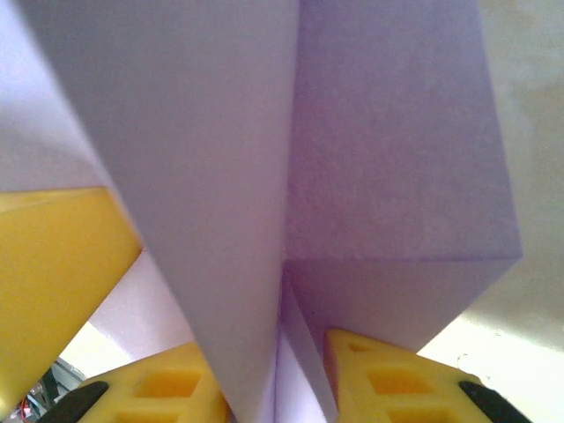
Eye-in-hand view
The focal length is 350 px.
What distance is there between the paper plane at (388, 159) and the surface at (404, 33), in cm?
They're about 3.1 cm apart.
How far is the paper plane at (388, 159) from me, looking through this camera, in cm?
Depth: 9.1 cm.
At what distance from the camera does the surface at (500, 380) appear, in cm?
Depth: 10.2 cm.
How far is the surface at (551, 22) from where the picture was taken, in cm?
7.3 cm or so.
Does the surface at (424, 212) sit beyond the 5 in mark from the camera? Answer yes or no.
No.
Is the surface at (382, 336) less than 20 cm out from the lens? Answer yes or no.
Yes.
